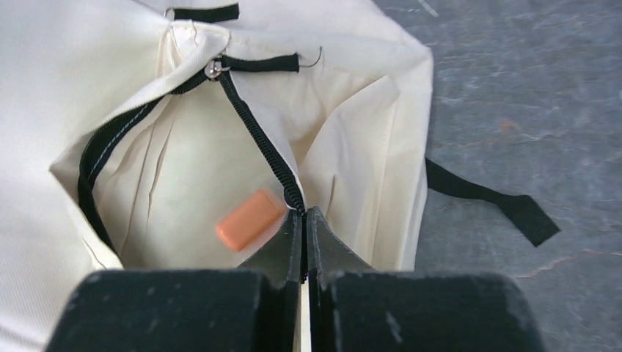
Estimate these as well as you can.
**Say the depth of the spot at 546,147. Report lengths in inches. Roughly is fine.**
Around 12 inches

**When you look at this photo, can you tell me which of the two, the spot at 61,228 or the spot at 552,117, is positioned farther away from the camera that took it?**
The spot at 552,117

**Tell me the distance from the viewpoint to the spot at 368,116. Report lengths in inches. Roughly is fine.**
Around 10 inches

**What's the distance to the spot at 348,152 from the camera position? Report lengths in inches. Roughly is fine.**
Around 10 inches

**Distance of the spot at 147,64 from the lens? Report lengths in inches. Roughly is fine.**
Around 9 inches

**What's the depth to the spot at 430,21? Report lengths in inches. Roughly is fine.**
Around 13 inches

